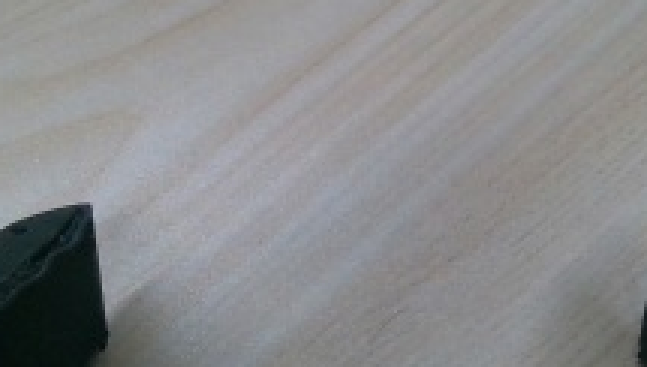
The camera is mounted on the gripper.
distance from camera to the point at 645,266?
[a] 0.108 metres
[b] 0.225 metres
[a] 0.108 metres
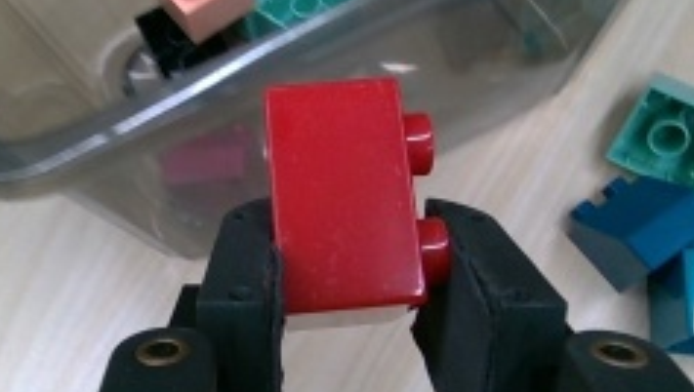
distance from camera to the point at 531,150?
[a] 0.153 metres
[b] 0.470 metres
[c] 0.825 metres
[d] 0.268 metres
[d] 0.268 metres
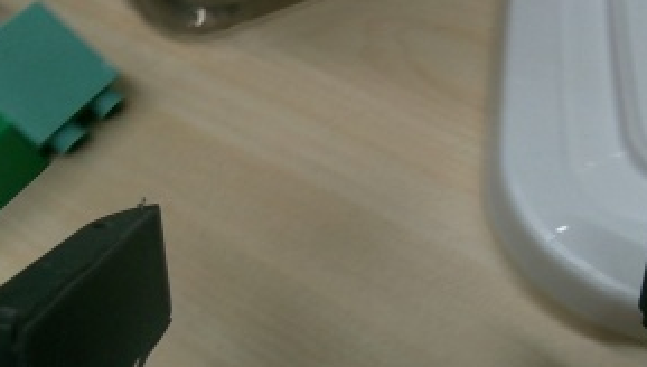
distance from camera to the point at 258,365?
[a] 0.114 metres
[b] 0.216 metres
[a] 0.114 metres
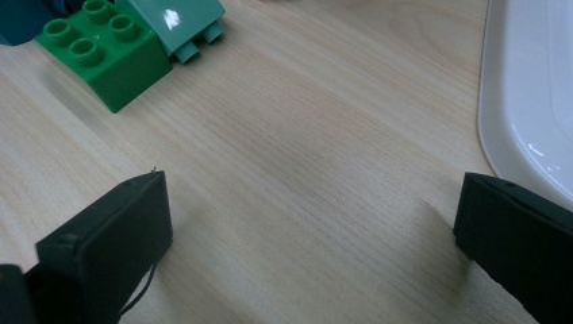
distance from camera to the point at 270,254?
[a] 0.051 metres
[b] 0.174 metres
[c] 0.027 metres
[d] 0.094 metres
[d] 0.094 metres
